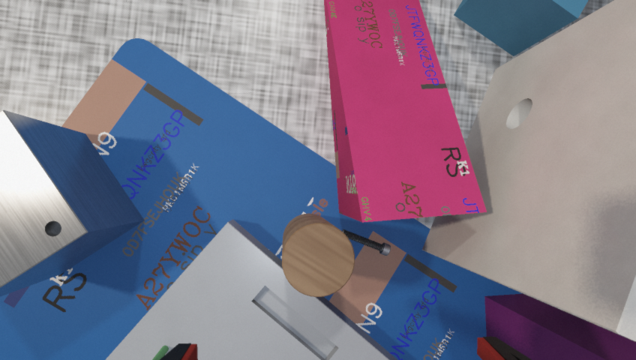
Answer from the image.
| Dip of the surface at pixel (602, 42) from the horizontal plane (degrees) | 90° |
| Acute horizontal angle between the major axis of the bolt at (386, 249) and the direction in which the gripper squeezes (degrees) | 22° |
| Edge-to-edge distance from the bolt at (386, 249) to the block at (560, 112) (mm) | 29 mm |
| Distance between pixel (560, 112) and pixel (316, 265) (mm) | 160 mm |
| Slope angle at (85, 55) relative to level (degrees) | 0° |
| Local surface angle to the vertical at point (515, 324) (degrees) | 0° |
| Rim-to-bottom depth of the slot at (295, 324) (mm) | 7 mm |
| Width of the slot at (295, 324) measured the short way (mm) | 14 mm |
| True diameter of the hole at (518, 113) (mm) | 22 mm |
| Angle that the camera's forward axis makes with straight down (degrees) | 6° |
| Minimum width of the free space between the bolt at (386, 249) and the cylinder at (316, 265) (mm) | 5 mm |
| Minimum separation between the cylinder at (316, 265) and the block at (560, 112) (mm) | 74 mm |
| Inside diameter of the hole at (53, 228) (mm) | 8 mm |
